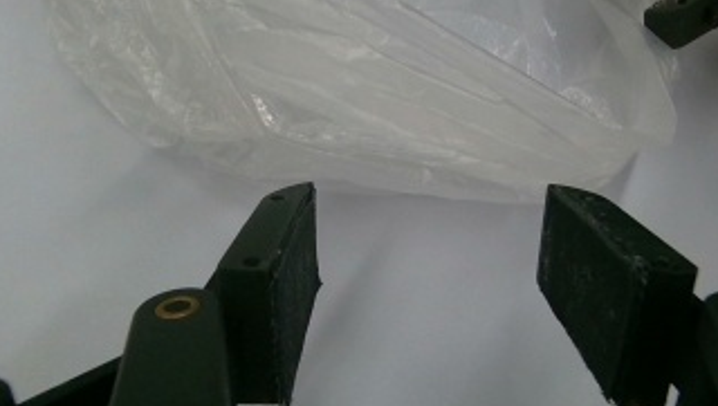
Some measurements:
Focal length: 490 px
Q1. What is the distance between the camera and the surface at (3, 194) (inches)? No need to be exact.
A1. 6 inches.

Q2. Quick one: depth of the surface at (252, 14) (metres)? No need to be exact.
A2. 0.21 metres.

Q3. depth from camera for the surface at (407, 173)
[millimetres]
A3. 182 millimetres.

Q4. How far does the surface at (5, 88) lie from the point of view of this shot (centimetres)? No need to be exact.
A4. 17 centimetres.

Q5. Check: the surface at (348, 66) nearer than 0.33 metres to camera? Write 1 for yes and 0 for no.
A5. 1

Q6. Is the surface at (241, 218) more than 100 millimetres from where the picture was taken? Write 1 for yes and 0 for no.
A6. 1

